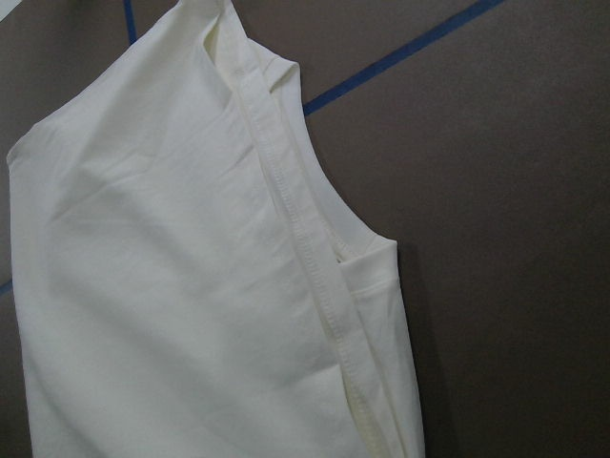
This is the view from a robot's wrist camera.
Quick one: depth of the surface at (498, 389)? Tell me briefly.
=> 8.9 in from the camera.
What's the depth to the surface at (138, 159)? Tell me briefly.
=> Depth: 15.7 in.
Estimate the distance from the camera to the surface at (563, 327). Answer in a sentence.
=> I'd estimate 8.6 in.
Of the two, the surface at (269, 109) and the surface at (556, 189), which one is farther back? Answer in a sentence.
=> My answer is the surface at (269, 109).
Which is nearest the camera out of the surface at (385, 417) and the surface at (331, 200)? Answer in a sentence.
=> The nearer one is the surface at (385, 417).
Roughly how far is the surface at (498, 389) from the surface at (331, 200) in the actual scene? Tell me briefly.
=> Just about 5.9 in.
